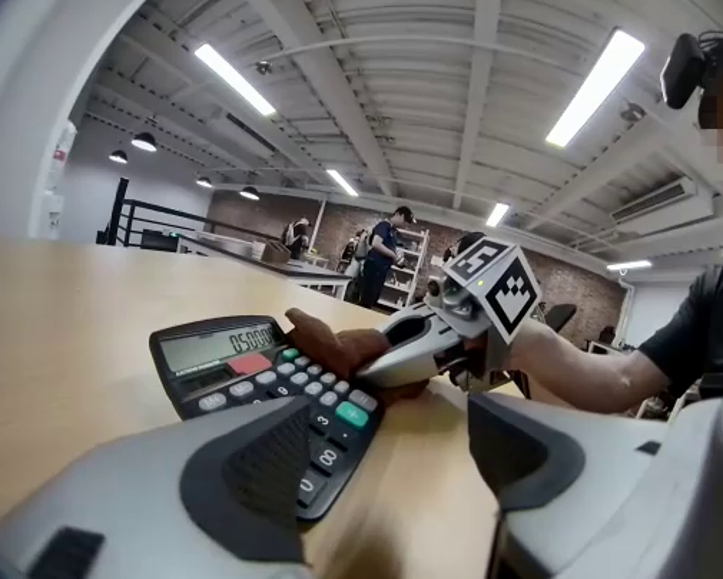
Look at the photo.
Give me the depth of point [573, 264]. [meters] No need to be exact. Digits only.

4.11

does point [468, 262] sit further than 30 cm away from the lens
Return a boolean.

False

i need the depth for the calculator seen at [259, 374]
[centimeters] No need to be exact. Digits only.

15

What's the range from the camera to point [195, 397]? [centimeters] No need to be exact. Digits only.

11

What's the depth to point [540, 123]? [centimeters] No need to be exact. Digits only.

160

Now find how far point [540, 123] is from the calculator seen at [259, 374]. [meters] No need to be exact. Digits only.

3.23

